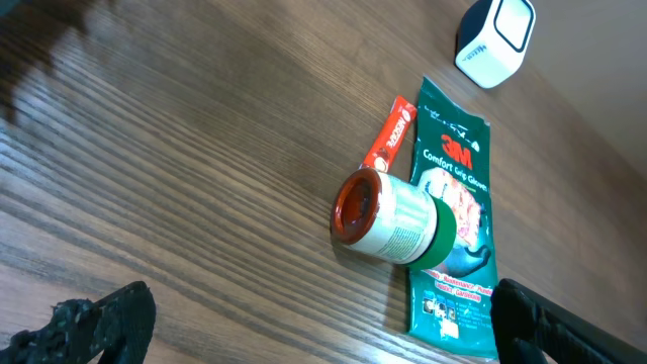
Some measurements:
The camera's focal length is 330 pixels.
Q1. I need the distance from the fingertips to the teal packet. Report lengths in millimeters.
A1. 267

